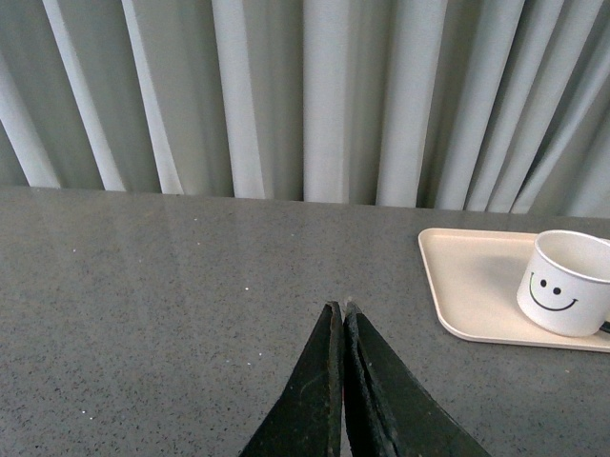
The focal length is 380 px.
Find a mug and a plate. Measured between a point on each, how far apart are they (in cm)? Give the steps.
Mug: at (564, 289), depth ≈ 38.0 cm
Plate: at (475, 267), depth ≈ 52.1 cm
Difference in the image plane ≈ 3.0 cm
Depth difference = 52.1 − 38.0 = 14.1 cm
Total distance = √(difference in the image plane² + depth difference²) = √(3.0² + 14.1²) = 14.4 cm
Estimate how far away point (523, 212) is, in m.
0.66
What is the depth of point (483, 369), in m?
0.37
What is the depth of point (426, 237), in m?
0.58
